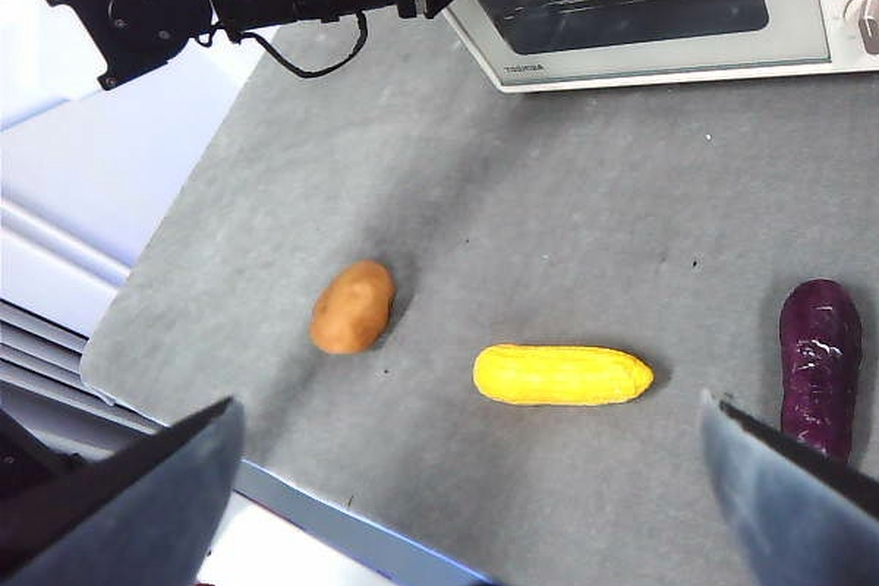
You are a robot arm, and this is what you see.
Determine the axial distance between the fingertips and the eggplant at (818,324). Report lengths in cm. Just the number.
23.0
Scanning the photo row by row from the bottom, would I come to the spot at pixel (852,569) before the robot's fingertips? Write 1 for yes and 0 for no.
1
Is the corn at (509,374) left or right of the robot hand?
right
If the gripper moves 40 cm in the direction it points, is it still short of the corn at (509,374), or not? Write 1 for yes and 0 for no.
0
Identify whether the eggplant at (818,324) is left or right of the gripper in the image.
right
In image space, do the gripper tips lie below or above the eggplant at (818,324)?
below
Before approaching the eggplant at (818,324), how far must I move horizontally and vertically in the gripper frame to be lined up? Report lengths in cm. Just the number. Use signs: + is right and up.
(19.4, -8.6)
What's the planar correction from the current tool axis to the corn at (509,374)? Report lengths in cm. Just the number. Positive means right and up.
(2.1, -15.8)
